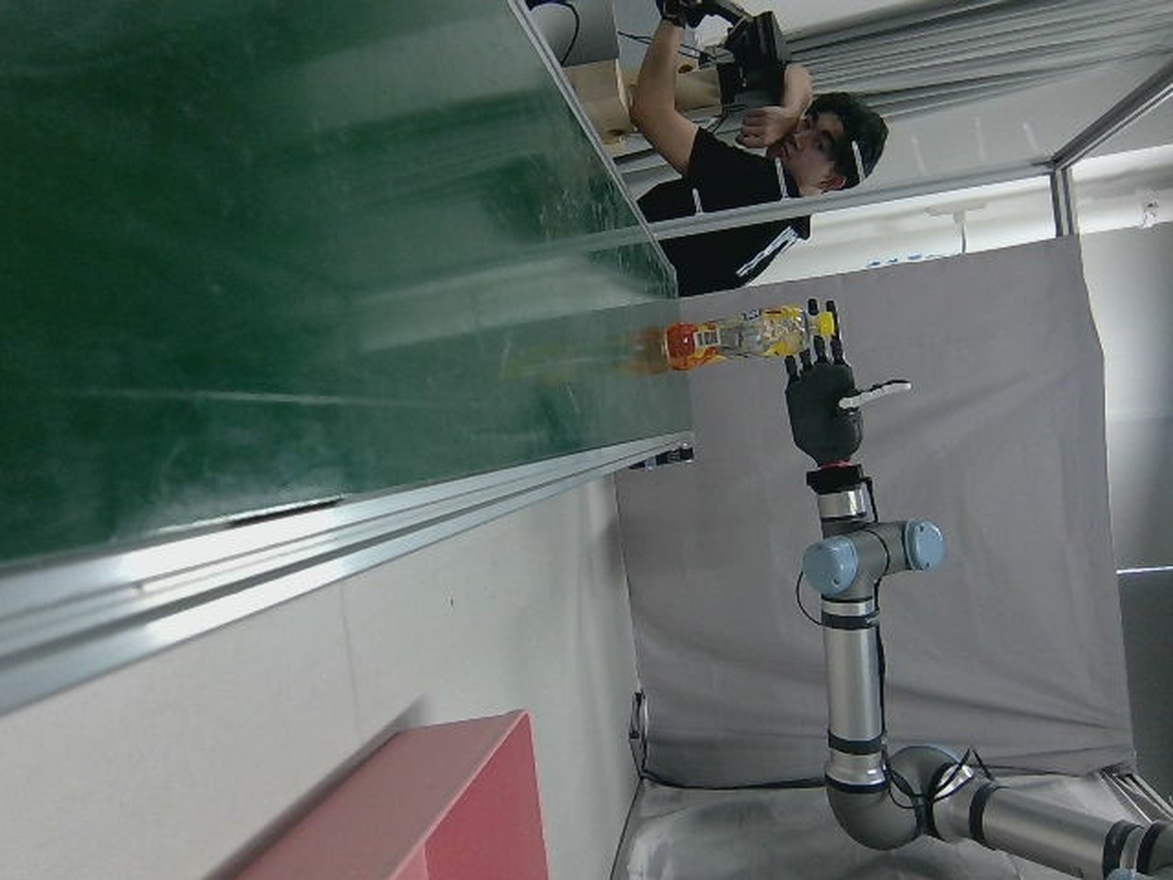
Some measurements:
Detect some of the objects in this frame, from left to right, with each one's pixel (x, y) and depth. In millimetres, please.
1. pink box: [420, 758], 598 mm
2. gray curtain: [1012, 649], 1608 mm

